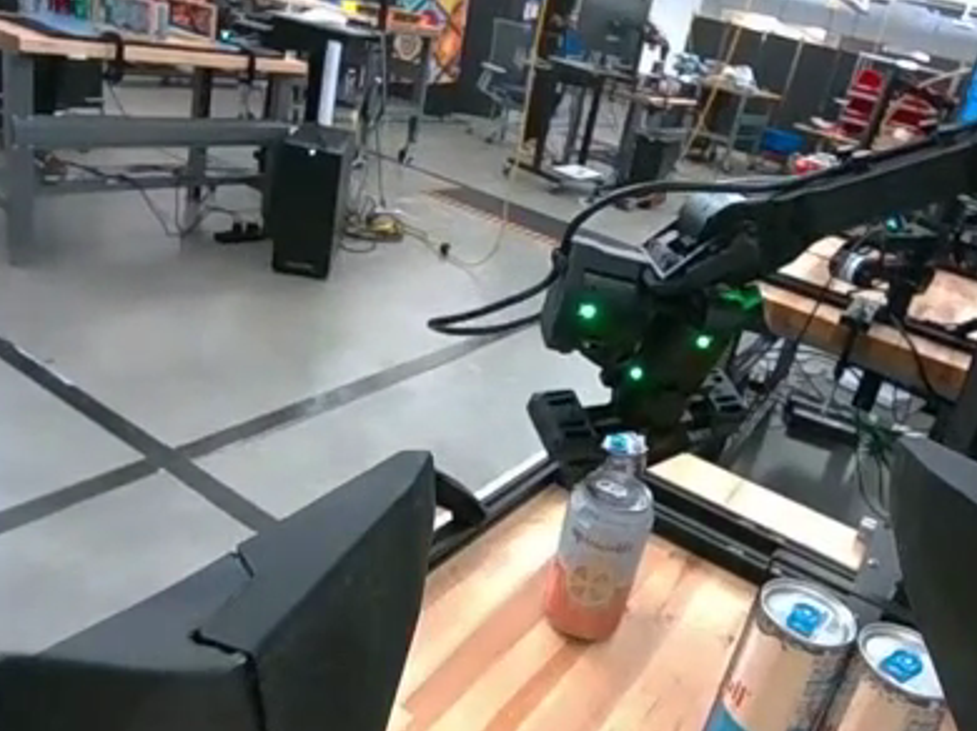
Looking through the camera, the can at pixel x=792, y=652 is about 16.4 inches away.
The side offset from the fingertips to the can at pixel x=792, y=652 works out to 4.1 inches right.
